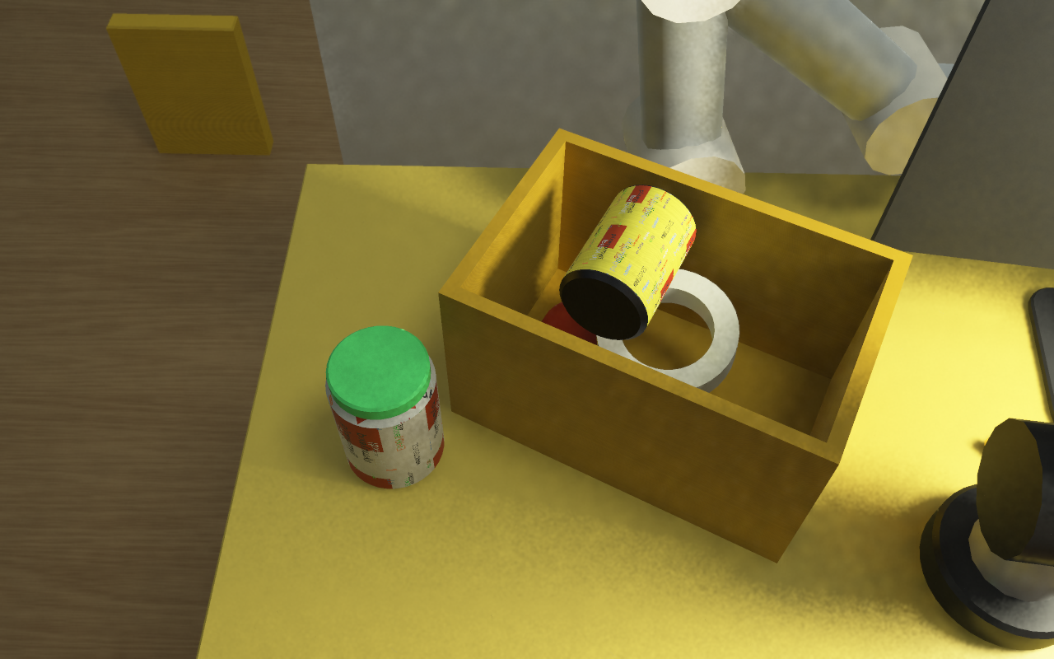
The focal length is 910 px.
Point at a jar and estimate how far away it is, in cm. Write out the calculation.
Pixel: (385, 406)
Edge pixels: (334, 415), (438, 398)
Span in the image = sqrt((438 - 334)**2 + (415 - 398)**2) = 105 px
Actual span ~ 7.8 cm
Distance from the camera = focal length * actual span / span in the image = 910 * 7.8 / 105 = 67.6 cm
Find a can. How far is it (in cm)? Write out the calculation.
Pixel: (628, 263)
Edge pixels: (589, 239), (669, 284)
Span in the image = sqrt((669 - 589)**2 + (284 - 239)**2) = 92 px
Actual span ~ 7.0 cm
Distance from the camera = focal length * actual span / span in the image = 910 * 7.0 / 92 = 69.2 cm
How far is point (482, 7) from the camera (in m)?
1.023
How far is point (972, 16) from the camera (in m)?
1.024
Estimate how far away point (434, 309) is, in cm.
86.6
